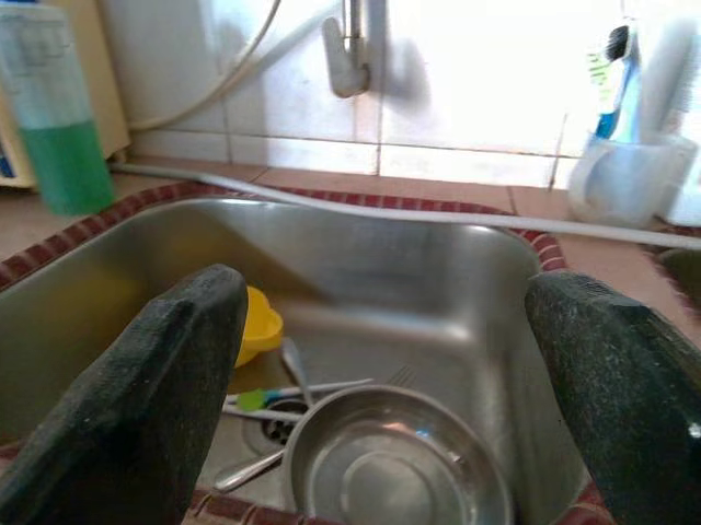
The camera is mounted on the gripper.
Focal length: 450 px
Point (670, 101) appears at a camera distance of 41 cm.
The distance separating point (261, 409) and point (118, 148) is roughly 36 cm.
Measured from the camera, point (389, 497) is 33 cm away.
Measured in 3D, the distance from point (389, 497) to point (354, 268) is 23 cm.
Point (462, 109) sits 47 cm from the camera.
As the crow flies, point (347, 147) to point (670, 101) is 32 cm.
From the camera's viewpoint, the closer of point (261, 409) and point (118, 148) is point (261, 409).
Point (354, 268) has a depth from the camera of 48 cm.
